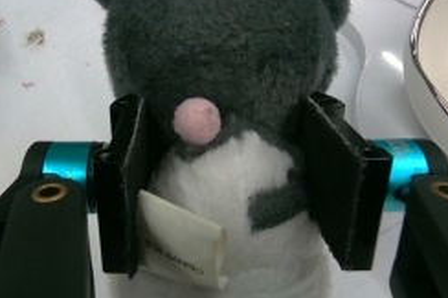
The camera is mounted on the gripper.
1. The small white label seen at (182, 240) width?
1.8 cm
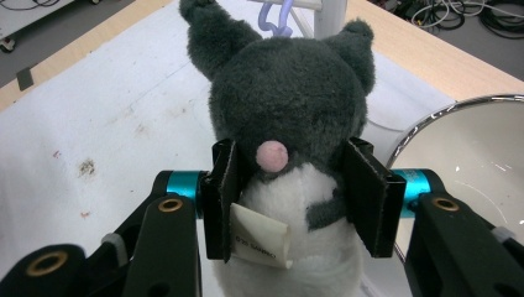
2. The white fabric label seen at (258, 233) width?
1.8 cm
